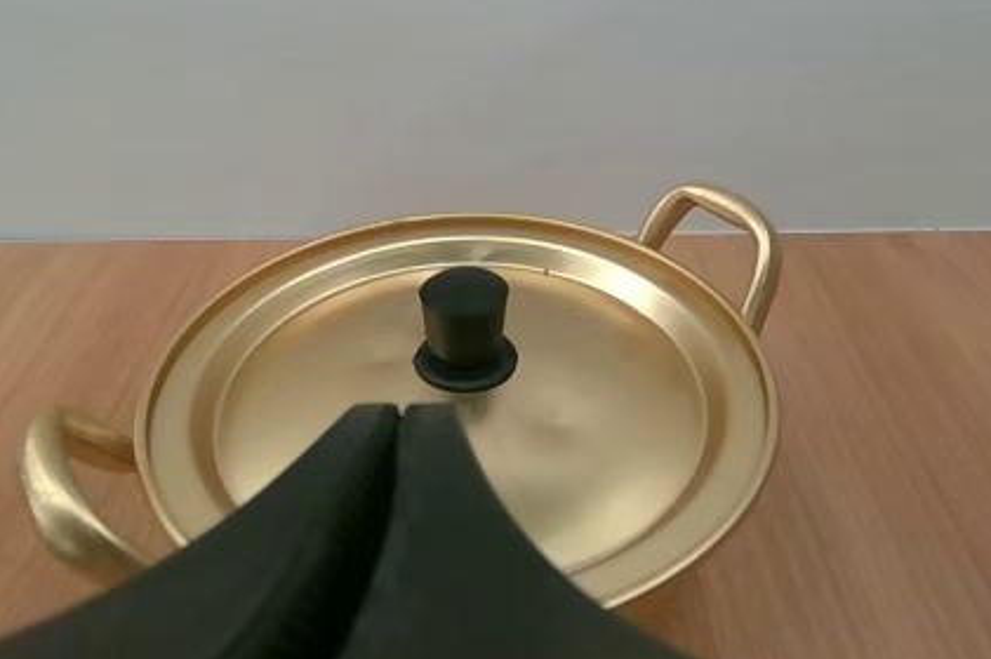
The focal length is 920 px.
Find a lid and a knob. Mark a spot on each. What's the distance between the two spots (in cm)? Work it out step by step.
Lid: pixel (610, 387), depth ≈ 24.1 cm
Knob: pixel (464, 354), depth ≈ 23.1 cm
Difference in the image plane ≈ 3.9 cm
Depth difference = 24.1 − 23.1 = 1.0 cm
Distance = √(difference in the image plane² + depth difference²) = √(3.9² + 1.0²) = 4.0 cm
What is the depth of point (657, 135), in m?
0.42
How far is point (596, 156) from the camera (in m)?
0.42
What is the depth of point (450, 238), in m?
0.30
